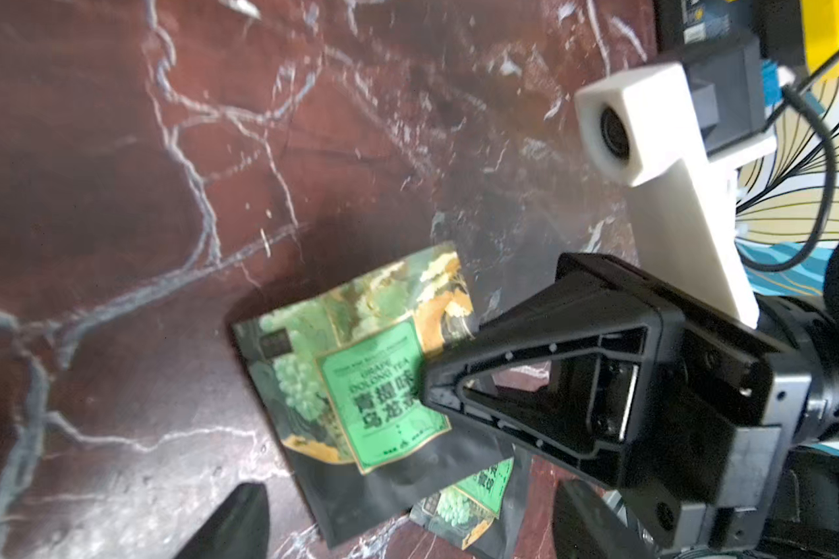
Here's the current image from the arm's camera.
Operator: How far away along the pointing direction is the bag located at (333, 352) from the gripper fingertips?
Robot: 2.2 in.
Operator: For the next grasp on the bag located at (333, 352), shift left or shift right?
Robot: Left.
